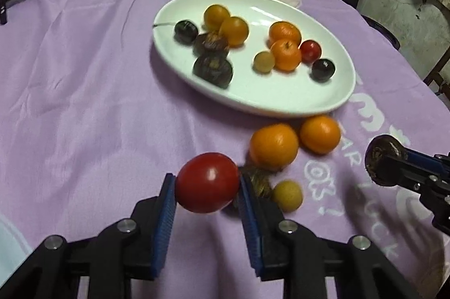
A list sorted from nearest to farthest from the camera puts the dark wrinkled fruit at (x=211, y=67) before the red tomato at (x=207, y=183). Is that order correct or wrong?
wrong

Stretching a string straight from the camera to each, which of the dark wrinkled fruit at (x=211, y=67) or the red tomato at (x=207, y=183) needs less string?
the red tomato

